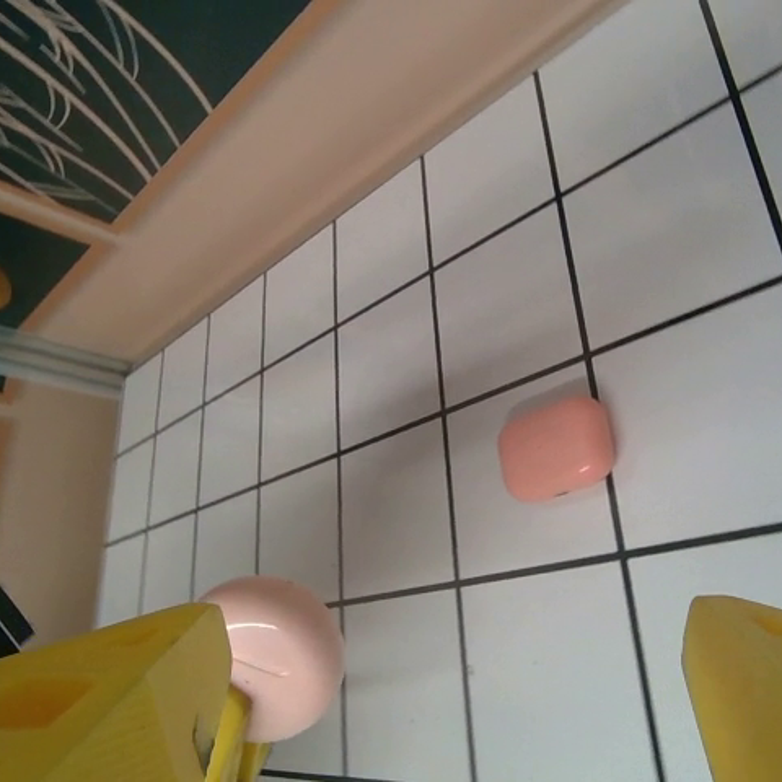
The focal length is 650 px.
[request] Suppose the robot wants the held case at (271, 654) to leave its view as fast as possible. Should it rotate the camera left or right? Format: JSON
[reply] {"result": "right"}
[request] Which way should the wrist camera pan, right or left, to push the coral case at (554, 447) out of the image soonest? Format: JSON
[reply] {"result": "left"}
